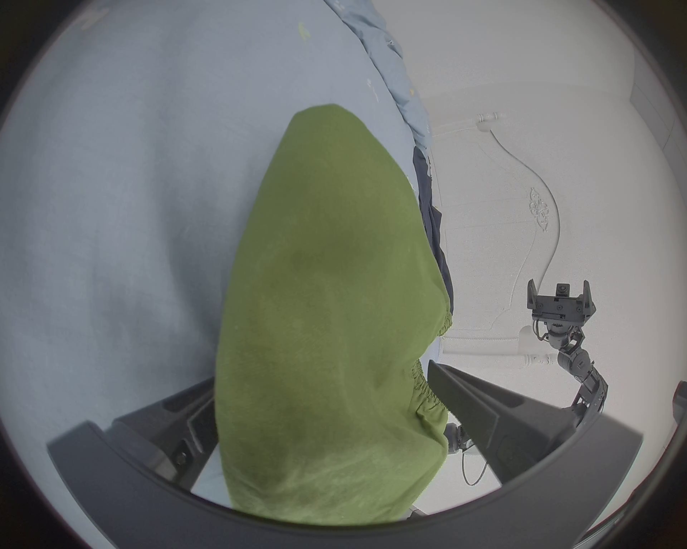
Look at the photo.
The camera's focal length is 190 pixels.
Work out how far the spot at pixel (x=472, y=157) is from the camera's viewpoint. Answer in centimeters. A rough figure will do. 81 centimeters
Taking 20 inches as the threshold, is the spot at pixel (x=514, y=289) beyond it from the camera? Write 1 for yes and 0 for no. 1
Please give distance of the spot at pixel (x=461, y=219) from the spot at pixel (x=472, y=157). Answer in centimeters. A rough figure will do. 41 centimeters
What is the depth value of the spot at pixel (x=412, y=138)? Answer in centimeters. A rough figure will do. 57 centimeters
